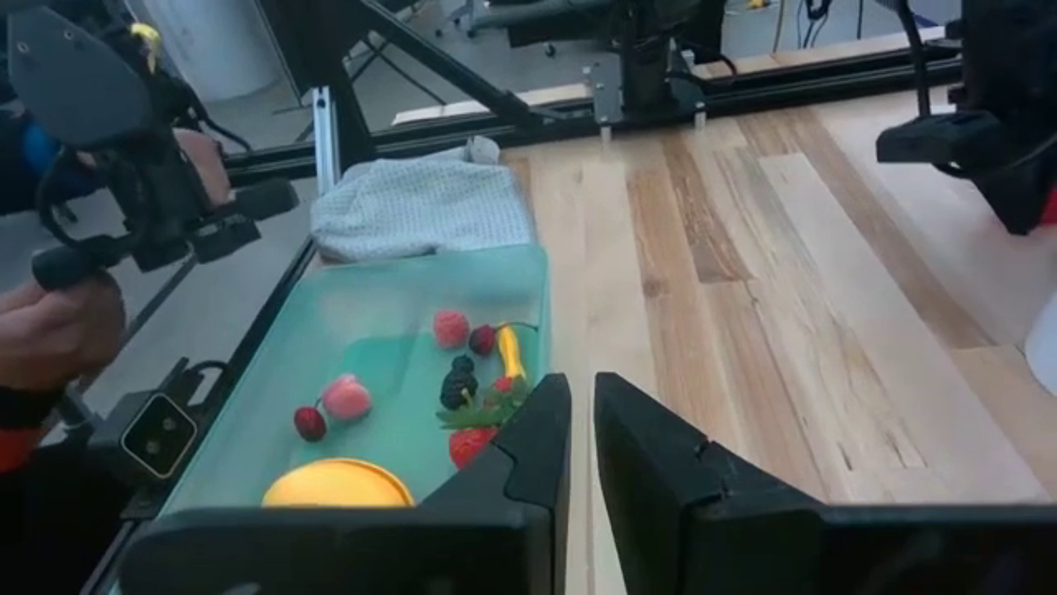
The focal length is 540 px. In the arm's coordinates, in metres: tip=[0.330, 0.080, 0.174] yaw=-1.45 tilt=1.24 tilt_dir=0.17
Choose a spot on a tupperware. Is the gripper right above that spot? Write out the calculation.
Tupperware: pixel (355, 288)
Where the gripper would land: below the picture
Error right in the picture ≈ -0.168 m
Error up in the picture ≈ 0.250 m
Picture right, in the arm's axes = (cos(yaw), sin(yaw)) = (cos(-1.45), sin(-1.45)) = (0.121, -0.993)
Picture up, in the arm's axes = (-sin(yaw), cos(yaw)) = (0.993, 0.121)
Move = error right · picture right + error up · picture up = -0.168 · (0.121, -0.993) + 0.250 · (0.993, 0.121) = (0.228, 0.197) m
Target = tip + move = (0.330, 0.080) + (0.228, 0.197) = (0.558, 0.277) m
Length of the move = √(0.228² + 0.197²) = 0.301 m
Lined up (within 0.02 m)? 0.301 ≥ 0.02, so no
